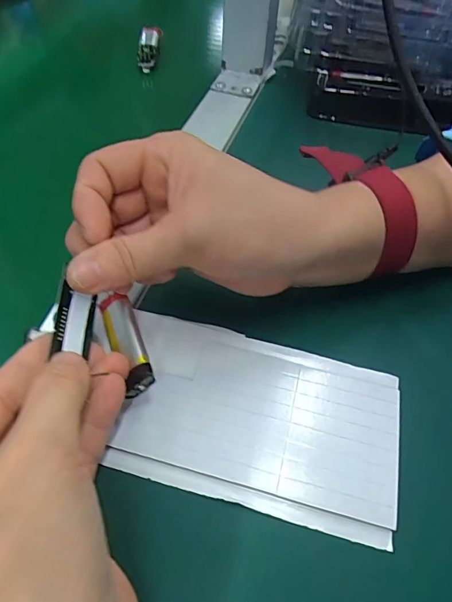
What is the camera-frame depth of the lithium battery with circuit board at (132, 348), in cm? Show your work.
Edges: (106, 295), (137, 396)
Real span across the line of sight ≈ 4.9 cm
Span in pixels = √((137 - 106)² + (396 - 295)²) = 106 px
Focal length ≈ 450 px
Distance = focal length × real span / span in pixels = 450 × 4.9 / 106 = 20.8 cm
